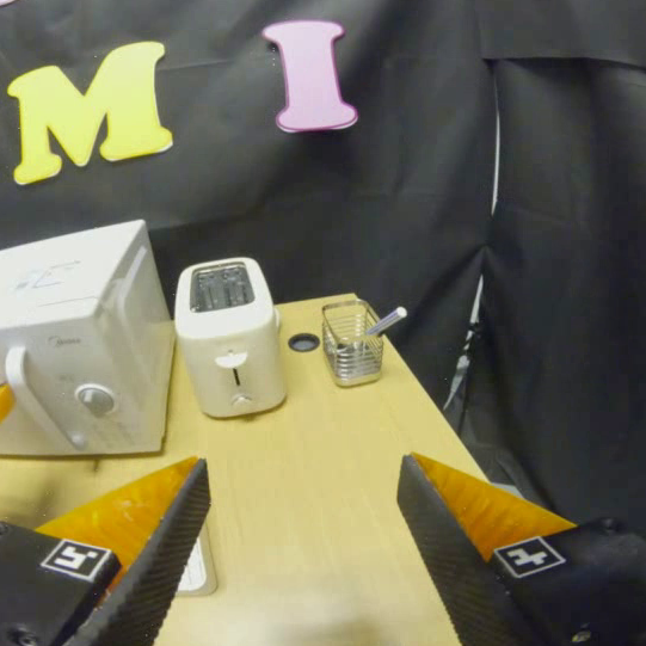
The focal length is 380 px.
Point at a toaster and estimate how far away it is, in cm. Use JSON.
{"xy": [232, 336], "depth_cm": 44.2}
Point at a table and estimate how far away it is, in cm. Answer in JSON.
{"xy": [296, 546], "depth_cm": 32.8}
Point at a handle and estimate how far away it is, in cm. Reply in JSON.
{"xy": [30, 400], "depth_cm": 32.4}
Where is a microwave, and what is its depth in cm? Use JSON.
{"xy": [45, 336], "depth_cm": 32.1}
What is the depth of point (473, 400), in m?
1.10
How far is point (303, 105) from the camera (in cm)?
68.3
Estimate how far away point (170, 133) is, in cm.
68.6
